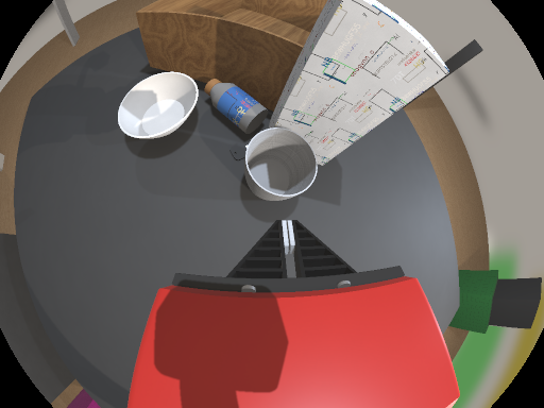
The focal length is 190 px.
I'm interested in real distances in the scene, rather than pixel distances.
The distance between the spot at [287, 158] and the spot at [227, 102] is 4.8 inches.
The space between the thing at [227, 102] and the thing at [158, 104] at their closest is 0.7 inches.
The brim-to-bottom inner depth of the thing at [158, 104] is 1.7 inches.
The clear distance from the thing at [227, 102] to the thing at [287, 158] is 1.4 inches.
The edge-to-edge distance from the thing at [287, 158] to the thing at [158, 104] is 4.0 inches.
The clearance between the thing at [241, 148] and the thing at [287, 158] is 0.6 inches.
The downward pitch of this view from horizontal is 73°.
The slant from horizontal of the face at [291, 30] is 2°.
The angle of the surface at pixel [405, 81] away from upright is 0°.
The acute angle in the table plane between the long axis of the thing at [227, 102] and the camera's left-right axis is 41°.
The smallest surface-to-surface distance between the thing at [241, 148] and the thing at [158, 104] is 3.2 inches.
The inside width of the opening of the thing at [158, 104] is 5.0 inches.
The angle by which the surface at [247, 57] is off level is 90°.
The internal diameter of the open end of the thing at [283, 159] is 3.2 inches.
